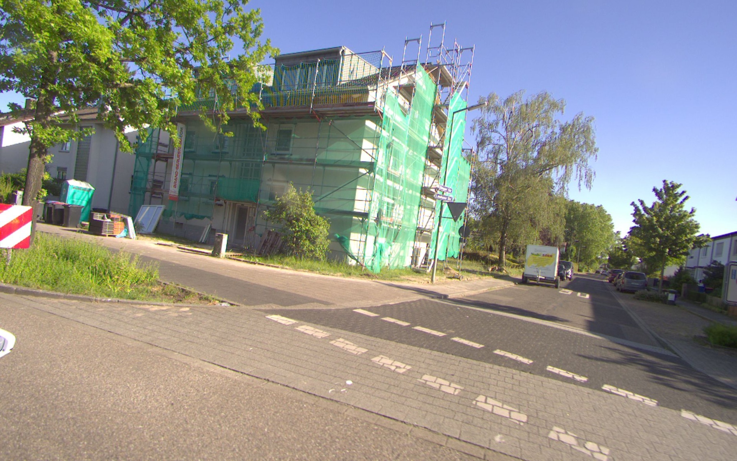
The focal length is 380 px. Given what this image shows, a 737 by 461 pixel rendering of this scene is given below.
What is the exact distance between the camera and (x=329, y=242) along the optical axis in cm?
1482

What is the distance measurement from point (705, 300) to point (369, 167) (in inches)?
927

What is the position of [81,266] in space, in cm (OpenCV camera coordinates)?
(-544, 47, 715)

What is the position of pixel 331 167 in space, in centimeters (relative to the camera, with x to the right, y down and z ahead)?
(-170, -311, 1666)

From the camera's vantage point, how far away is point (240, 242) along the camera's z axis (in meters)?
20.2

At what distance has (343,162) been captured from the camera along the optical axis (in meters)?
15.7

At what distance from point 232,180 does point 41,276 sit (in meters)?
13.0

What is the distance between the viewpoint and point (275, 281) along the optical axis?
31.8 ft

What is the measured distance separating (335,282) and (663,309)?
1868cm

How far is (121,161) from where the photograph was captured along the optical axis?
2656cm

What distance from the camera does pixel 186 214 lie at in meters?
20.5

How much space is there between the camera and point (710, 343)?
9308 mm

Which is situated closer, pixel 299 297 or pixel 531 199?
pixel 299 297

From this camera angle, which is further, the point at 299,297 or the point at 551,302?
the point at 551,302

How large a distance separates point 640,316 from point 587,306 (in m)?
1.89

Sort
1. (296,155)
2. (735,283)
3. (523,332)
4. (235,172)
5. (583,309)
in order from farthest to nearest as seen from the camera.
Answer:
(235,172), (296,155), (583,309), (735,283), (523,332)

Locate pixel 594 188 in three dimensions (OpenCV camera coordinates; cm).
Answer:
(1911, -434, 3236)

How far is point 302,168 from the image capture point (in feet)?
59.2

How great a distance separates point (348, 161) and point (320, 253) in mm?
4375

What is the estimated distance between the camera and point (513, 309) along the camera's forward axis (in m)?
11.4

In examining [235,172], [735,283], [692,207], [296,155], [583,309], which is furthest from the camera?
[692,207]

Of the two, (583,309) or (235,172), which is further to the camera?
(235,172)

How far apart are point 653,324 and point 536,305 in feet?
13.5
